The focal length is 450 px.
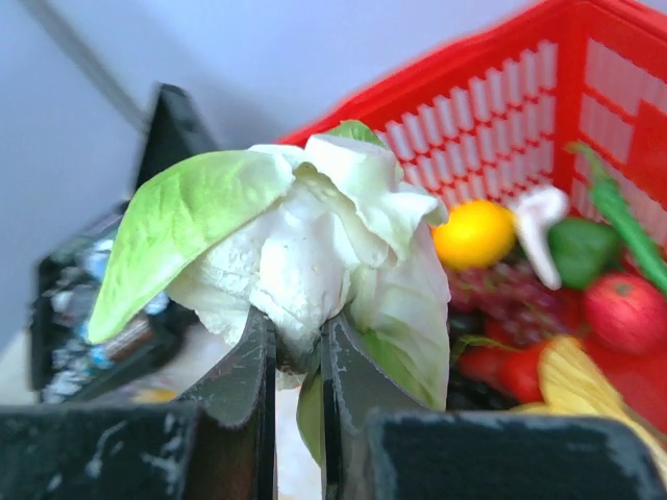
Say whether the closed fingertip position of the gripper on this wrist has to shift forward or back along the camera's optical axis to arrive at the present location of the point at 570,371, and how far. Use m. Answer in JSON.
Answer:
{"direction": "forward", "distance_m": 0.203}

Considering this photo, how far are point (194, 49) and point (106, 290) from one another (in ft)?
2.184

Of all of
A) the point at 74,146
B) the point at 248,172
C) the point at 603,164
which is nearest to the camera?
the point at 248,172

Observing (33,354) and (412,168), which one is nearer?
(412,168)

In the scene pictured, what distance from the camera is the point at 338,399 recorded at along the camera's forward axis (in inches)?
3.01

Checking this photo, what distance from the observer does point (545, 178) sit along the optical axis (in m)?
0.489

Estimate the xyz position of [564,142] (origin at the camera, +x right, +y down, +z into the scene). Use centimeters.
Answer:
(22.7, -10.6, 45.1)

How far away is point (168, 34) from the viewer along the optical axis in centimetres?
69.6

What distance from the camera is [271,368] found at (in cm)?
9.1

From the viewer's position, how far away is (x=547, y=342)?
402 millimetres

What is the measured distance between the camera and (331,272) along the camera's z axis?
0.130 m

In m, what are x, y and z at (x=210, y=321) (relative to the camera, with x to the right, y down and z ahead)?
(-0.040, 0.023, 0.143)

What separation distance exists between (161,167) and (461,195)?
48.7cm

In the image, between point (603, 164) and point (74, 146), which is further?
point (74, 146)

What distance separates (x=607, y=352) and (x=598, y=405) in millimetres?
94

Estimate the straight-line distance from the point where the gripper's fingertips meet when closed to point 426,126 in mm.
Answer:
305

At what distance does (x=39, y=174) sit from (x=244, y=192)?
2.816ft

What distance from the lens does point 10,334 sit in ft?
2.675

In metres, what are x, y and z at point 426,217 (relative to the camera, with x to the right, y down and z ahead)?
(0.030, -0.011, 0.150)

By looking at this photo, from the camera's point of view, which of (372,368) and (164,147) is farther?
(164,147)

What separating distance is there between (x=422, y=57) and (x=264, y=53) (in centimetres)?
33.9

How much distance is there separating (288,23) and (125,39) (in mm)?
351

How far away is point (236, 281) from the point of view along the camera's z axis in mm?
129

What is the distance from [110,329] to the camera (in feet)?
0.455

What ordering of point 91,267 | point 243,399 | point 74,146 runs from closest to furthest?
point 243,399, point 91,267, point 74,146

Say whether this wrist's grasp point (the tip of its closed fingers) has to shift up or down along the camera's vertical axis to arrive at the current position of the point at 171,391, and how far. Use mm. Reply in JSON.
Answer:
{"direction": "down", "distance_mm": 164}

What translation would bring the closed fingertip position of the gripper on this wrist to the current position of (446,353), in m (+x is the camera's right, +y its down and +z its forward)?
(0.047, 0.013, 0.002)
